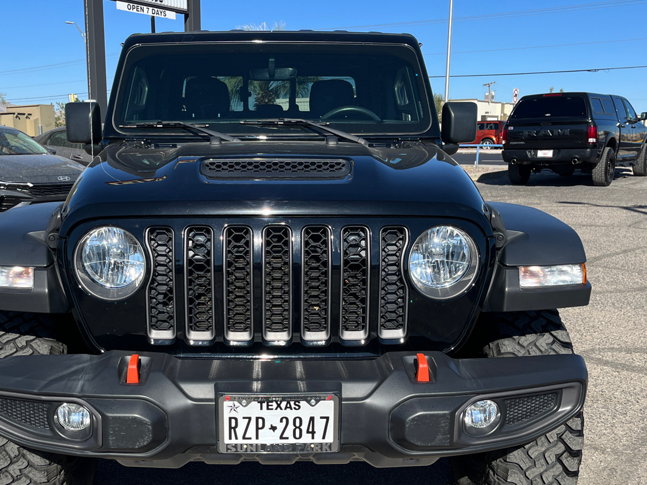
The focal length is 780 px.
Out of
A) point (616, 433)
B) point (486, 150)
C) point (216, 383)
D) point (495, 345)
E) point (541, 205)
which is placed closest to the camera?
point (216, 383)

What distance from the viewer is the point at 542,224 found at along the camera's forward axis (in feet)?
9.87

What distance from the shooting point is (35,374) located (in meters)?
2.35

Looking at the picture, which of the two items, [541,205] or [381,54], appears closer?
[381,54]

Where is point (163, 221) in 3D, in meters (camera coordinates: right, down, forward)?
(-0.51, -0.07, 2.44)

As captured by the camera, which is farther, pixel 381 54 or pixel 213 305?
pixel 381 54

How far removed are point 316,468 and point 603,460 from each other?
4.34 ft

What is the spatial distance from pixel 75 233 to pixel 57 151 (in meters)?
11.7

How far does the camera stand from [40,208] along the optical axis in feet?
10.8

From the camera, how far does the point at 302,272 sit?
8.06 ft

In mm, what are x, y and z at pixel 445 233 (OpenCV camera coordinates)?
(393, -29, 2538)

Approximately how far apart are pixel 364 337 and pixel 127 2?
12.6 meters

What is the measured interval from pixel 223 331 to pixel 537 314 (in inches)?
47.6

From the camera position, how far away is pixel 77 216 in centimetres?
248

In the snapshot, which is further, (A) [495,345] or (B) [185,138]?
(B) [185,138]

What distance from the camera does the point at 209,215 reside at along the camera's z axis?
2.42 m

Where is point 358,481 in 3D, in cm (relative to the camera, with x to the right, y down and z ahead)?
(15, 105, 338)

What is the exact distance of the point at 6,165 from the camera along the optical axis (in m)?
10.3

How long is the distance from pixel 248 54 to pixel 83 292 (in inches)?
74.5

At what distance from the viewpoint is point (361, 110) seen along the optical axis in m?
3.87

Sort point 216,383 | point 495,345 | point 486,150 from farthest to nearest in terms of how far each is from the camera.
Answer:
point 486,150 > point 495,345 > point 216,383

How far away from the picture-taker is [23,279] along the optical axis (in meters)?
2.61

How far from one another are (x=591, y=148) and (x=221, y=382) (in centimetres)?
1519
